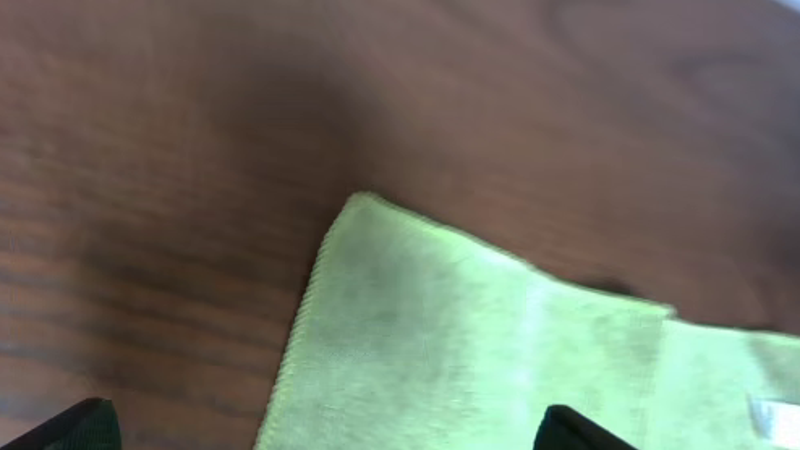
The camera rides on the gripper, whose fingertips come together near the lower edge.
Need the left-right offset of the white tag wrt the fingertips. Answer in centimeters. No need to be exact. Spell it out.
twenty-four centimetres right
How far must you still advance to be level with the white tag, in centimeters? No need to be exact. Spell it out.
thirteen centimetres
How much distance separates the camera from the cloth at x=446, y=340, in centimeters? No need to be exact. Spell it out.
twenty-one centimetres
